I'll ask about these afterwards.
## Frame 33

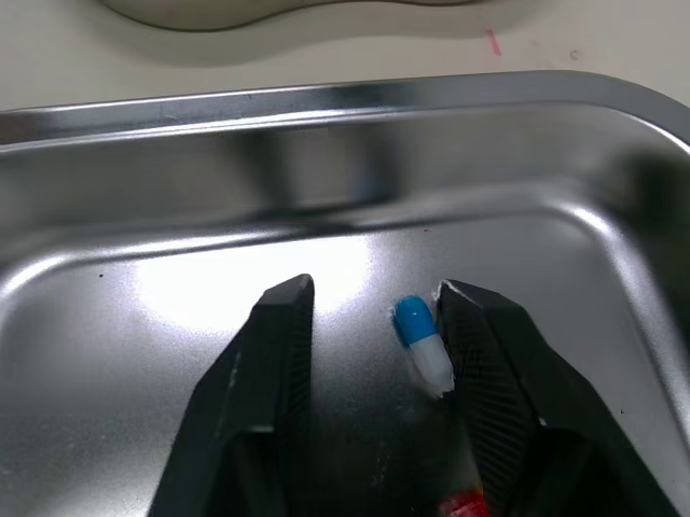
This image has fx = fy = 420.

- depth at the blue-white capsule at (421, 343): 9.7 centimeters
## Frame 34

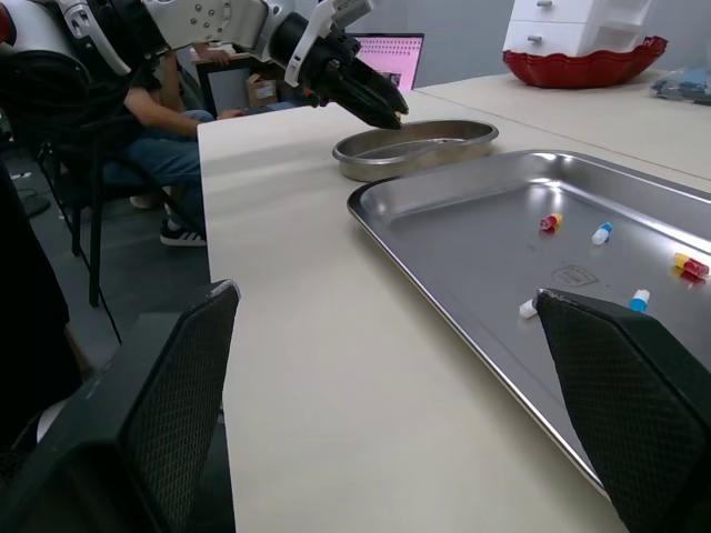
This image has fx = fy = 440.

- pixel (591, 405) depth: 8.0 centimeters
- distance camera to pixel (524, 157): 37.3 centimeters
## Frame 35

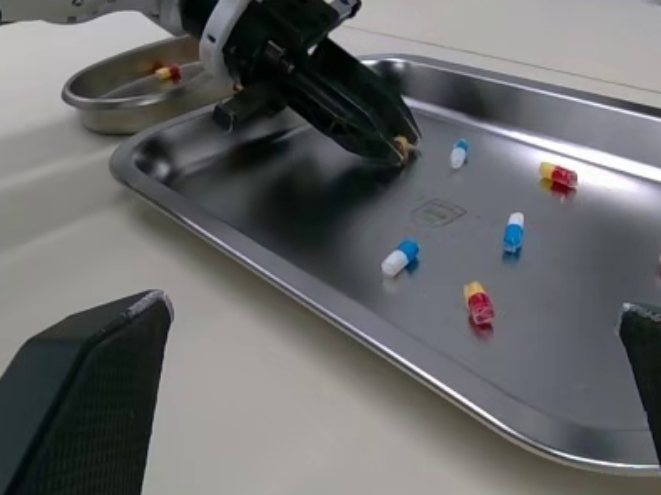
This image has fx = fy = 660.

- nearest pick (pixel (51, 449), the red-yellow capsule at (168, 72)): pixel (51, 449)
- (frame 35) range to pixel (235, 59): 34.1 centimeters
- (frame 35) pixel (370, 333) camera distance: 20.2 centimeters
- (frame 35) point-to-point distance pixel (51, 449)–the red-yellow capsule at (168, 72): 47.2 centimeters
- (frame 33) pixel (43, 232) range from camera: 10.3 centimeters
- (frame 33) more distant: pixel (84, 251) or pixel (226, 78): pixel (226, 78)
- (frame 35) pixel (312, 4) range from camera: 33.6 centimeters
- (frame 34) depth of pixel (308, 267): 29.8 centimeters
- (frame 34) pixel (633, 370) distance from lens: 6.9 centimeters
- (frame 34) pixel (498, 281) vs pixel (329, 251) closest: pixel (498, 281)
